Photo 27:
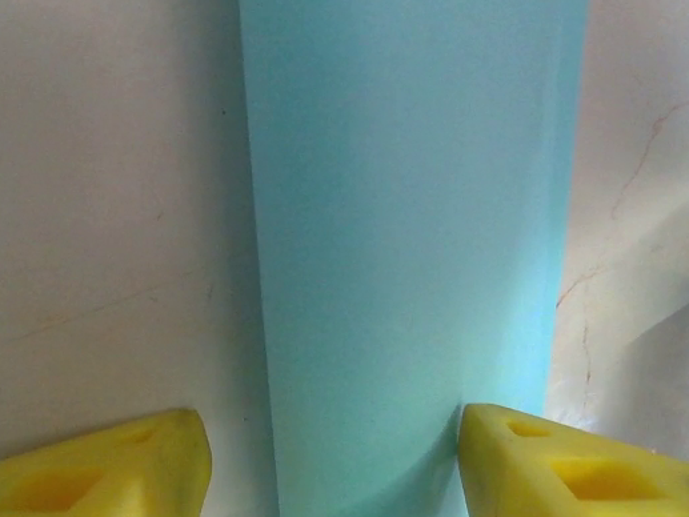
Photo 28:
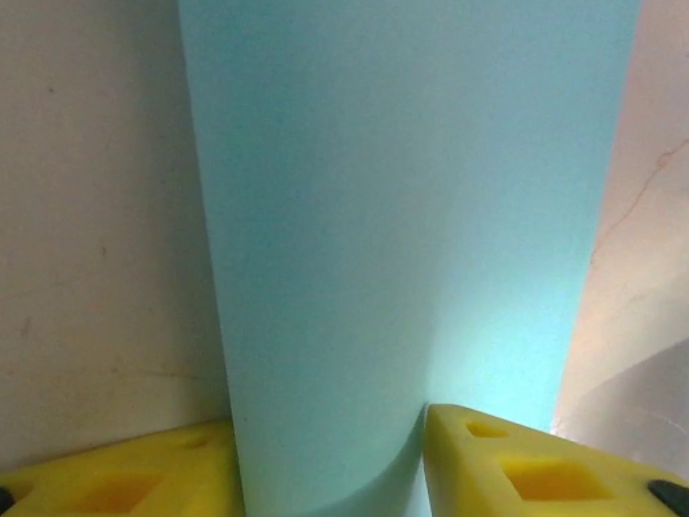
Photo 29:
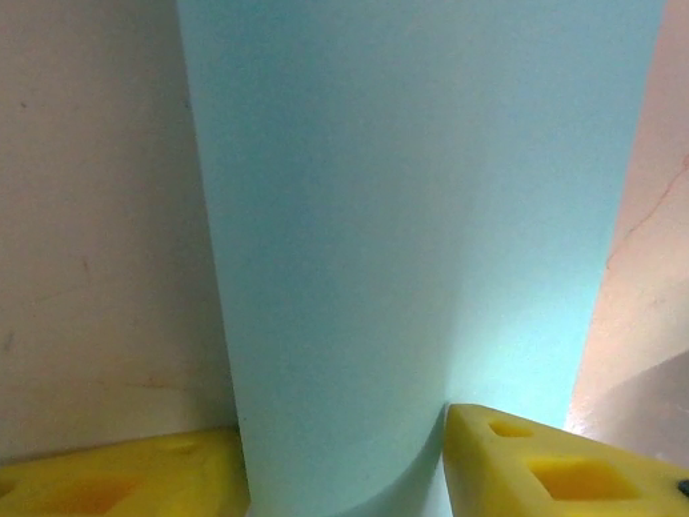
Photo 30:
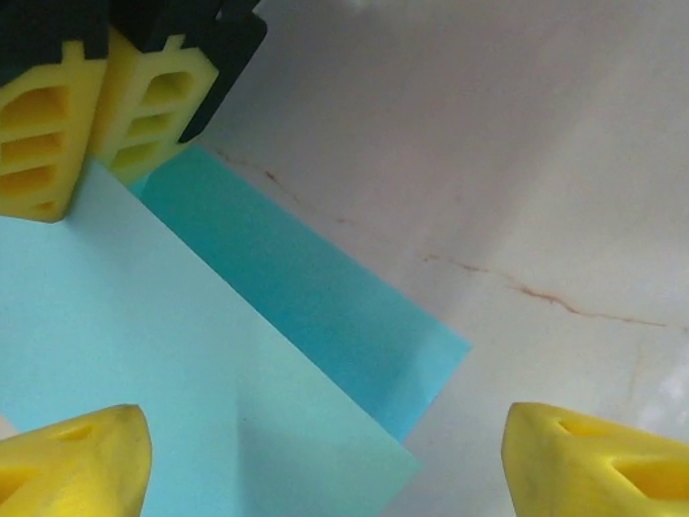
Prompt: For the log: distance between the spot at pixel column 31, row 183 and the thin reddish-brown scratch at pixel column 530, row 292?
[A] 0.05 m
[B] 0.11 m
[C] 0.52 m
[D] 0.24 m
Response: [B] 0.11 m

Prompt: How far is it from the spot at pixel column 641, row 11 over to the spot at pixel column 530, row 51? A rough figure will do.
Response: 0.03 m

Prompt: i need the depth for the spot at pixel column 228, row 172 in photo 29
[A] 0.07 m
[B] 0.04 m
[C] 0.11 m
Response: [A] 0.07 m

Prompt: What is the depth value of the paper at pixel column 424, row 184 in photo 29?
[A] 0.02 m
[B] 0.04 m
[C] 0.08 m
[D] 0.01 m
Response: [C] 0.08 m

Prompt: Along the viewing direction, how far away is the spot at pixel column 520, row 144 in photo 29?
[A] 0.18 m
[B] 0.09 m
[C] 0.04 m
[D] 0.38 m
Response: [B] 0.09 m

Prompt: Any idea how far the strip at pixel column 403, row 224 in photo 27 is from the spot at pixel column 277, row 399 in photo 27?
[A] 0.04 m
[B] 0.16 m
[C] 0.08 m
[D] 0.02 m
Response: [A] 0.04 m

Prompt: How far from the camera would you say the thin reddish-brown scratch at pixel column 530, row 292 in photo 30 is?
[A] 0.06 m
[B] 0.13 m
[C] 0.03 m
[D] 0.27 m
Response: [B] 0.13 m

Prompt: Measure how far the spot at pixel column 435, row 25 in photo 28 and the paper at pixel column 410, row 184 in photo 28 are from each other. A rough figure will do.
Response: 0.02 m

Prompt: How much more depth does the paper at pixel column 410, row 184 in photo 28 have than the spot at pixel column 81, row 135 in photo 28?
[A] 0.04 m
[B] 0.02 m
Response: [B] 0.02 m

